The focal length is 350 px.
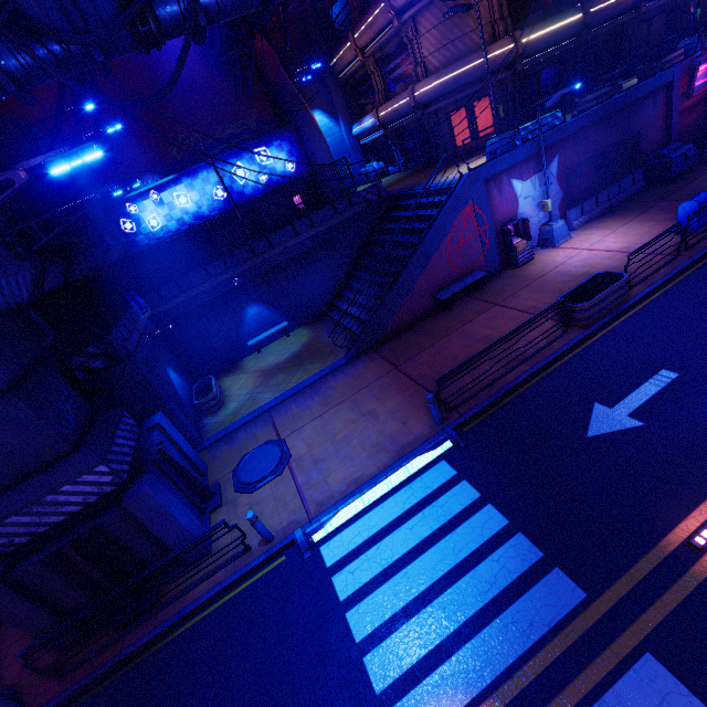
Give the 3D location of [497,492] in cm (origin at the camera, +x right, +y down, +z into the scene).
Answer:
(326, 313, 798)

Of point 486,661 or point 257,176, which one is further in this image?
point 257,176

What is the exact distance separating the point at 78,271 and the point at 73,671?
1442 centimetres

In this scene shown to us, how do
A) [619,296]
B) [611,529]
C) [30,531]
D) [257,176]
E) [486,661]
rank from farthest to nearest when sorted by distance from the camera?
[257,176] → [619,296] → [30,531] → [611,529] → [486,661]

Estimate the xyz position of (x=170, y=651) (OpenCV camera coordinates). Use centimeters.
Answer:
(-406, 661, 785)

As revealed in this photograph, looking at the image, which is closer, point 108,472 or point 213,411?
point 108,472

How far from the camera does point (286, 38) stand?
13.1m

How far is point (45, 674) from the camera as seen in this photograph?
8.34m

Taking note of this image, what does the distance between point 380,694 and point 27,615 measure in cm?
815

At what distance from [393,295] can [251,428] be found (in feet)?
25.9

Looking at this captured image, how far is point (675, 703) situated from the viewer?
4648 mm

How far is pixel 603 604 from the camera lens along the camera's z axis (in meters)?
5.72

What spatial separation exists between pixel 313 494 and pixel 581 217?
705 inches

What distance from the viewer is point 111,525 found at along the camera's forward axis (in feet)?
27.1

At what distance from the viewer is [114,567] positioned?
8547 millimetres

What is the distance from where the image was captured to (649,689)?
4.82 metres

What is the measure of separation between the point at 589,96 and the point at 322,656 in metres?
23.3

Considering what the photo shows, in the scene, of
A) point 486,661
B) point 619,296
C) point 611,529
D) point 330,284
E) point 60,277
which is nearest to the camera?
point 486,661

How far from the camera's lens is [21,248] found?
8.25 m

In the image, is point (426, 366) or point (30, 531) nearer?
point (30, 531)

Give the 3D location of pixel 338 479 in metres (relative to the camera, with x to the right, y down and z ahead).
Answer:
(-0.42, 3.52, 9.84)

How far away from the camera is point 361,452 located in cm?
1038

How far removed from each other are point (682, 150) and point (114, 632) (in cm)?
2861
